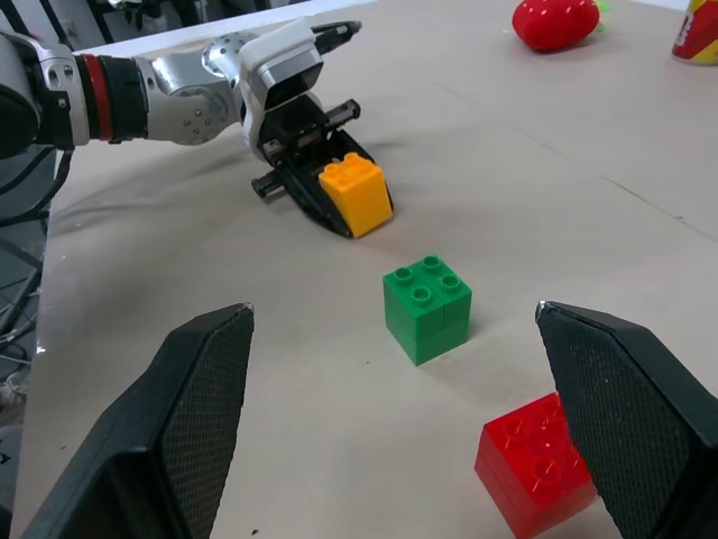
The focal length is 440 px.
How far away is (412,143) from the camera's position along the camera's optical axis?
378 mm

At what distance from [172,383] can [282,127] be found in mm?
266

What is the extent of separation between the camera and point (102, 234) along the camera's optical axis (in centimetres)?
33.2

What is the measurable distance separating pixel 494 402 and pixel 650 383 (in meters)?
0.14

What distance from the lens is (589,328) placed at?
0.08 metres

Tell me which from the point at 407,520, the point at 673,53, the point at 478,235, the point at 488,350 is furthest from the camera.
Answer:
the point at 673,53

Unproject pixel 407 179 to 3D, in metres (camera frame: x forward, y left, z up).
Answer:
(0.338, -0.042, 0.068)

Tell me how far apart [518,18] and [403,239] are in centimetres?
37.7

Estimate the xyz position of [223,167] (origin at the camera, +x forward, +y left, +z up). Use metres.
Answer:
(0.382, 0.112, 0.087)

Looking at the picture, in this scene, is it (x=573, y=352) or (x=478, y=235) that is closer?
(x=573, y=352)

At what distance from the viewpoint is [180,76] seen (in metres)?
0.32

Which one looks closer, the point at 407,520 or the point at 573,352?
the point at 573,352

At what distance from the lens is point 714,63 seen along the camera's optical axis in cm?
42.9

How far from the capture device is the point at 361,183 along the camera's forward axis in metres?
0.28

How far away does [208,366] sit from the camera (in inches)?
2.90

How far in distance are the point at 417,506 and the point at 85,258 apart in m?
0.28

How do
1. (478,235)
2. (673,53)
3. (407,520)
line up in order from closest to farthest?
(407,520) < (478,235) < (673,53)

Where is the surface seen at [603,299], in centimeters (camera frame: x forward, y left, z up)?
(23.2, -13.2, -1.6)

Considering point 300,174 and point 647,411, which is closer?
point 647,411

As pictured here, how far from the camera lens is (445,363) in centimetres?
21.5

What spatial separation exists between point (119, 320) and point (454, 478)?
0.697 ft

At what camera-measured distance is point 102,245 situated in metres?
0.32

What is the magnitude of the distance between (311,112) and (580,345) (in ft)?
0.89
